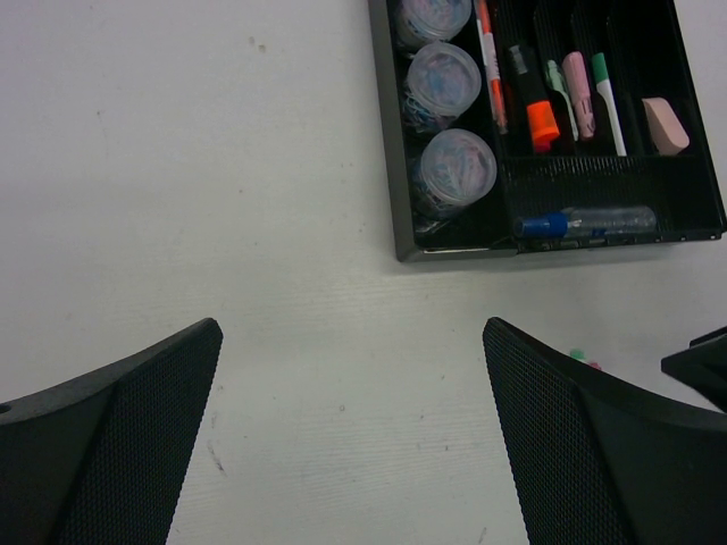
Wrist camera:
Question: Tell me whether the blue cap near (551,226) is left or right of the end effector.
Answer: right

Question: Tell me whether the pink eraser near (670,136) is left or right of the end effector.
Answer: right

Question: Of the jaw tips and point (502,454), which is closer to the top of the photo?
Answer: the jaw tips

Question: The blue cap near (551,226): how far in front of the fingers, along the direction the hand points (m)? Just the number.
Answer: 0.201

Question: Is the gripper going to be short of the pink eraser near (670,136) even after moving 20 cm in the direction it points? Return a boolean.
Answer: true

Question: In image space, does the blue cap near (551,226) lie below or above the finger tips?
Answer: above

